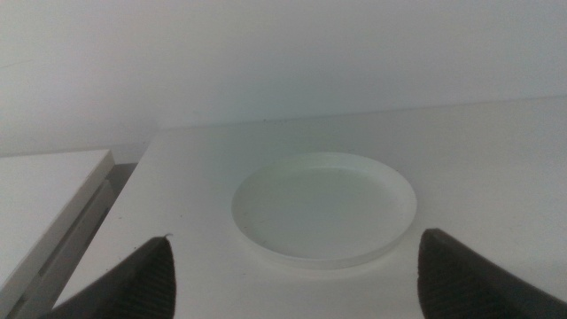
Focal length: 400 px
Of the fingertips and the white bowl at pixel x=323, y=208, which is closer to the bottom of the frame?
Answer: the fingertips
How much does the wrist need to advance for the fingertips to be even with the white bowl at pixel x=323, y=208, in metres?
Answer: 0.263 m
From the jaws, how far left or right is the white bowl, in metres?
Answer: right: 0.037 m
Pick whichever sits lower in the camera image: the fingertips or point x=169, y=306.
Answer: point x=169, y=306
